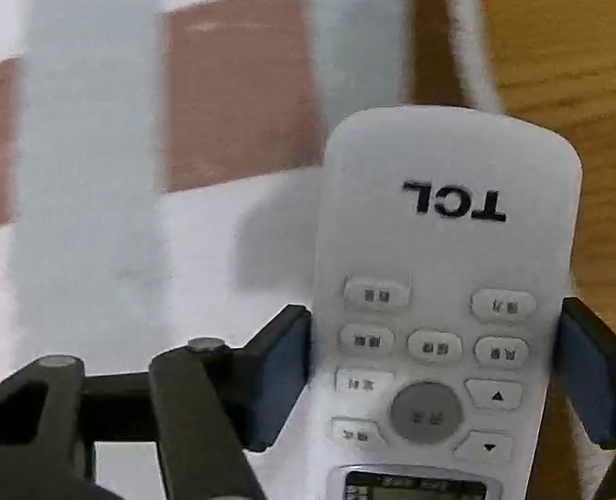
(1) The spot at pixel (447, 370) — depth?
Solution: I'd say 4.9 inches.
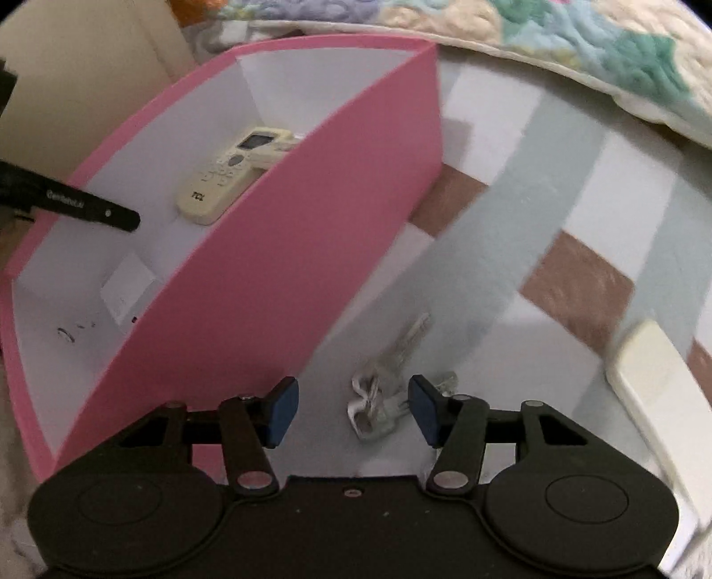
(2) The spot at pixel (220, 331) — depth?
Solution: I'd say 4.5 inches.
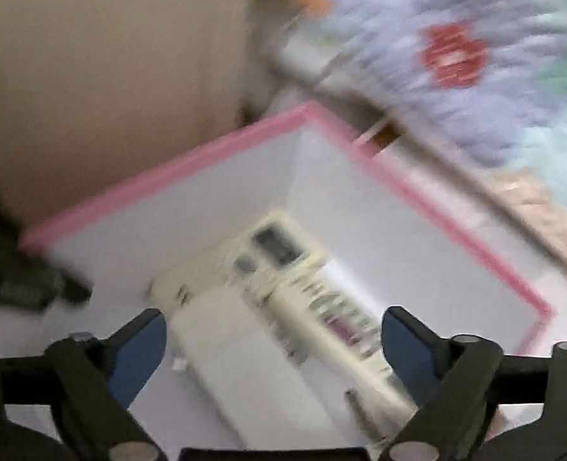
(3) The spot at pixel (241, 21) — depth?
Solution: I'd say 11.5 inches.
